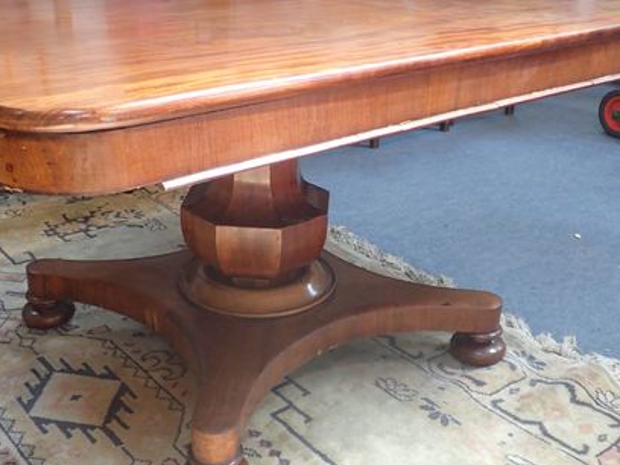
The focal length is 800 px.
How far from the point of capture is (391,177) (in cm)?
261

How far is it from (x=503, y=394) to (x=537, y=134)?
180 cm

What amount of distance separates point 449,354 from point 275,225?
504 mm

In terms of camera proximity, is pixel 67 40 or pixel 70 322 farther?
pixel 70 322

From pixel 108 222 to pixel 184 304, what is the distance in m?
0.80

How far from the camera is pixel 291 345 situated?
4.54 feet

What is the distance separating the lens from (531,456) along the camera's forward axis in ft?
4.43

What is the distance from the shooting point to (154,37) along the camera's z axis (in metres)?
0.93

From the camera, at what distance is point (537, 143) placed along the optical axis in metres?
2.99

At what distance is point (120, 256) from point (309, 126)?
1313 mm

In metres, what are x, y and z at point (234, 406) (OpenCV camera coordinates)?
(-0.12, 0.27, 1.24)

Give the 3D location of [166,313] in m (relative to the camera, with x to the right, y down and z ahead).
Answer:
(-0.26, 0.15, 1.47)

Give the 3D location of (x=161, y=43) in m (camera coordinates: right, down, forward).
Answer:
(-0.17, -0.21, 0.89)

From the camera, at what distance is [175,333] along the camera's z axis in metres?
1.44

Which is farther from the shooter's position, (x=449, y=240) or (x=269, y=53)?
(x=449, y=240)

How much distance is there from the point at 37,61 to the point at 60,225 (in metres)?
1.46

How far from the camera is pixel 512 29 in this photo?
3.24 ft

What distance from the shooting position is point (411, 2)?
124 cm

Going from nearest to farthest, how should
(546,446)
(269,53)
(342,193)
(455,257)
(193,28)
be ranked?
(269,53) → (193,28) → (546,446) → (455,257) → (342,193)

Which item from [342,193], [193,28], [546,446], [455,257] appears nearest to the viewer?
[193,28]

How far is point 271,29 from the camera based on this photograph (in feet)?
3.23

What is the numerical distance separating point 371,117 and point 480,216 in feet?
5.06
